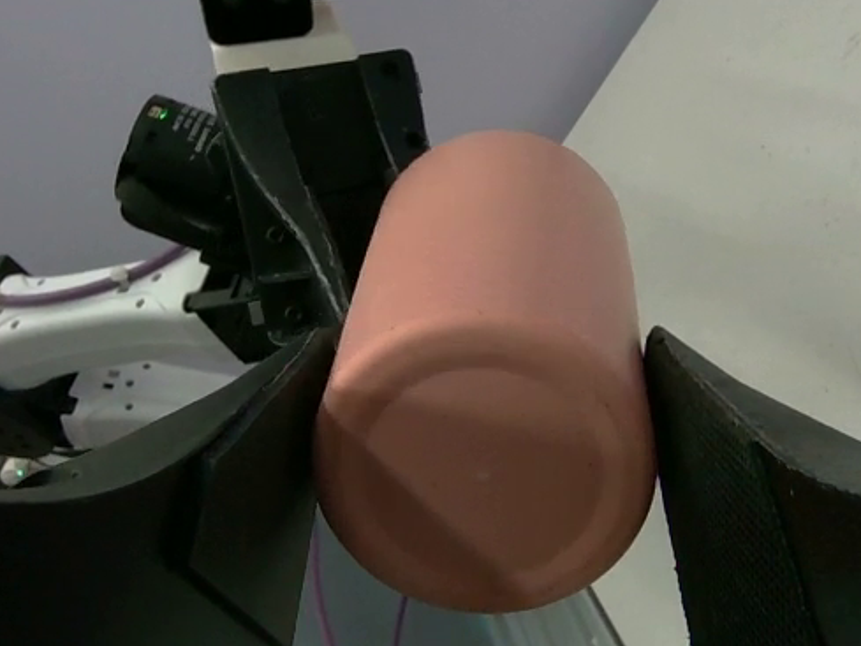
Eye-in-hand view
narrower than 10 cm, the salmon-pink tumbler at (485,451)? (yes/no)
Yes

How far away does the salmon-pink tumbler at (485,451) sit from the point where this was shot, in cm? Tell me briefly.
I'd say 10.8 cm.

